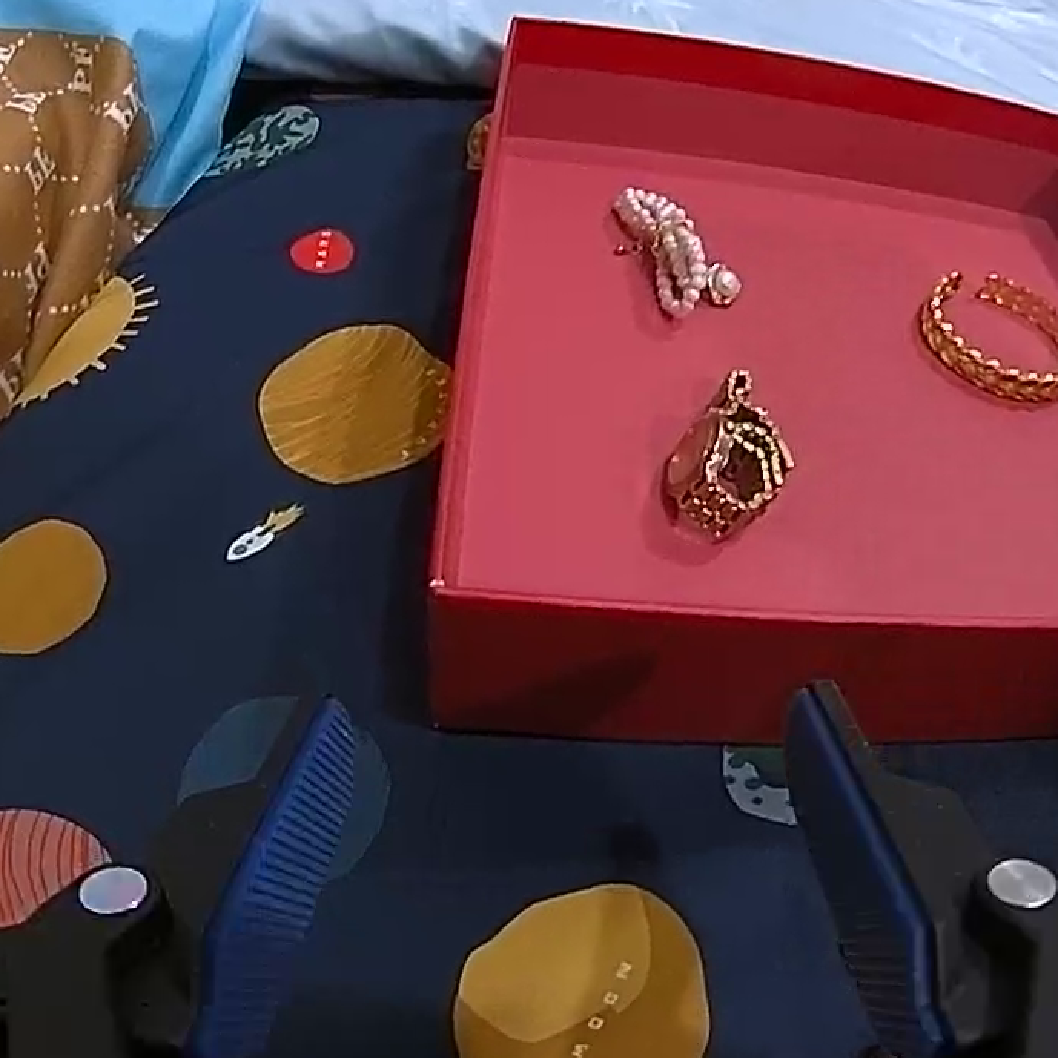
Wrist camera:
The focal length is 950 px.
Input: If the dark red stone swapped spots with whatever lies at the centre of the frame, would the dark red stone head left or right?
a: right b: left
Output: b
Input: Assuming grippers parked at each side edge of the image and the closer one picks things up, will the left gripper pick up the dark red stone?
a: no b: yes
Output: a
